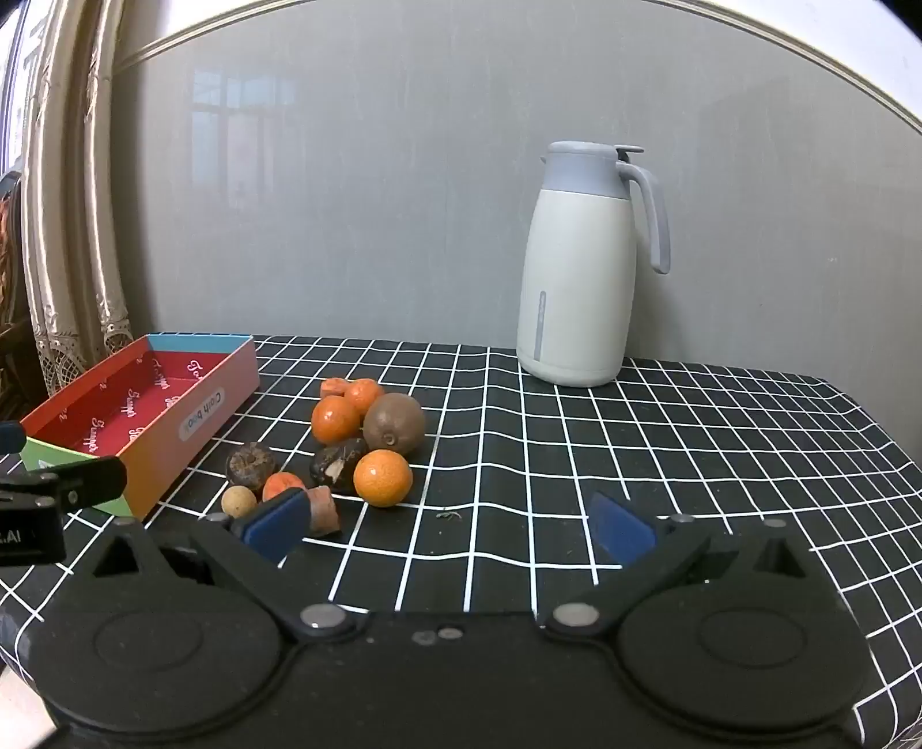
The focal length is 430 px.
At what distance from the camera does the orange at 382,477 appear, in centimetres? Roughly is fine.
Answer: 28
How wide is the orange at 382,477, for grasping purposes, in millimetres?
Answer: 39
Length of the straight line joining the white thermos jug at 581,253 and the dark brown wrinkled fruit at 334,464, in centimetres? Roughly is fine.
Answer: 31
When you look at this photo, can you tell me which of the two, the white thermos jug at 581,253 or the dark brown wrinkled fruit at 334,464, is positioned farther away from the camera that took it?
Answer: white thermos jug
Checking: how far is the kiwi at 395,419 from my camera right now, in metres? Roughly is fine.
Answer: 0.33
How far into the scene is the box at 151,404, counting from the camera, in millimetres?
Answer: 398
